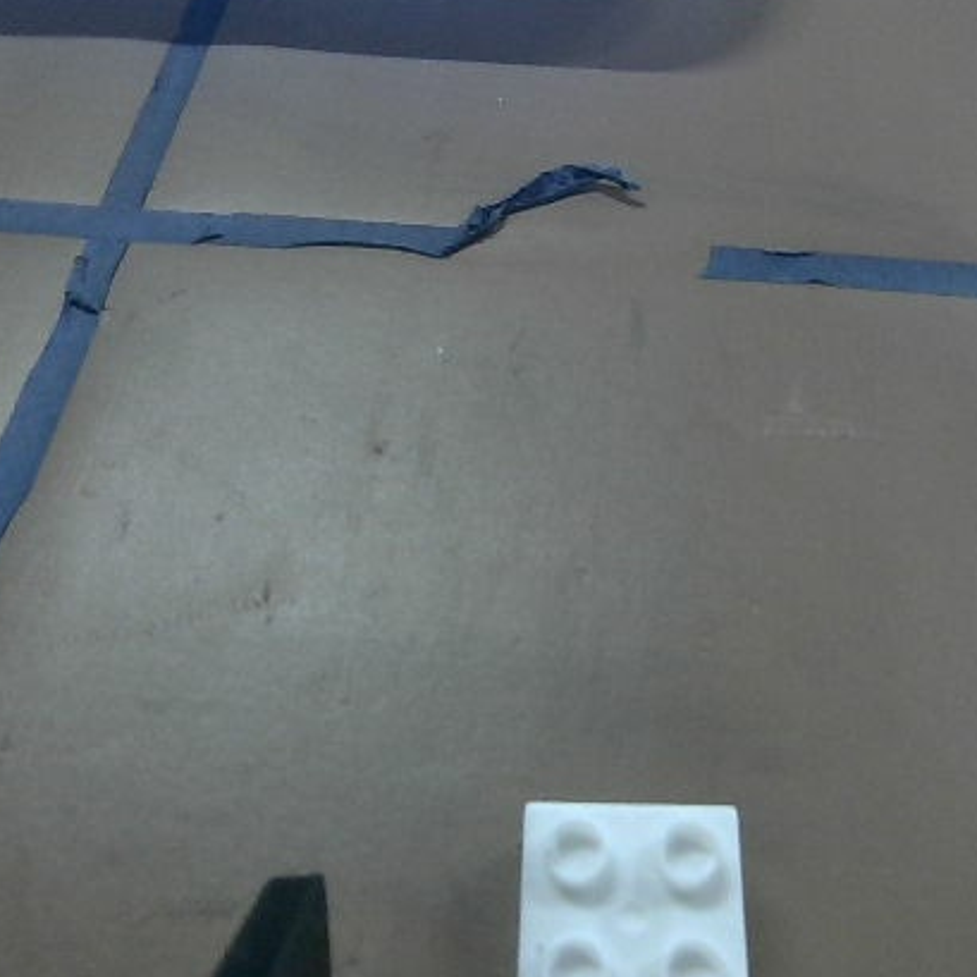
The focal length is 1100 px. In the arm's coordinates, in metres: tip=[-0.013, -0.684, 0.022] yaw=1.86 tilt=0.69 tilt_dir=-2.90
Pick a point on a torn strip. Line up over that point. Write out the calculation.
Torn strip: at (526, 201)
Spot straight below the gripper: (662, 907)
Error right in the picture ≈ -0.021 m
Error up in the picture ≈ 0.161 m
Picture right, in the arm's axes = (cos(yaw), sin(yaw)) = (cos(1.86), sin(1.86)) = (-0.285, 0.958)
Picture up, in the arm's axes = (-sin(yaw), cos(yaw)) = (-0.958, -0.285)
Move = error right × picture right + error up × picture up = -0.021 × (-0.285, 0.958) + 0.161 × (-0.958, -0.285) = (-0.148, -0.066) m
Goal = tip + move = (-0.013, -0.684) + (-0.148, -0.066) = (-0.161, -0.750) m
Distance to move = √((-0.148)² + (-0.066)²) = 0.162 m
Already lined up (within 0.02 m)? 0.162 ≥ 0.02, so no
